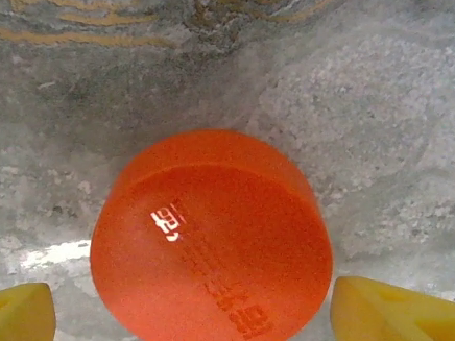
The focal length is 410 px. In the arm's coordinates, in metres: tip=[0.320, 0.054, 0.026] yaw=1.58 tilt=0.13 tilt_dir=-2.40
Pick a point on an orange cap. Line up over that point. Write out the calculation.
Orange cap: pixel (211, 238)
Spot straight below the gripper: (192, 299)
Error right in the image ≈ 0.004 m
Error up in the image ≈ 0.021 m
Image right, in the arm's axes = (cos(yaw), sin(yaw)) = (cos(1.58), sin(1.58)) = (-0.009, 1.000)
Image up, in the arm's axes = (-sin(yaw), cos(yaw)) = (-1.000, -0.009)
Move = error right × image right + error up × image up = 0.004 × (-0.009, 1.000) + 0.021 × (-1.000, -0.009) = (-0.021, 0.004) m
Target = tip + move = (0.320, 0.054) + (-0.021, 0.004) = (0.299, 0.058) m
Distance to move = √((-0.021)² + 0.004²) = 0.021 m
Lined up before the move (within 0.02 m)? 0.021 ≥ 0.02, so no
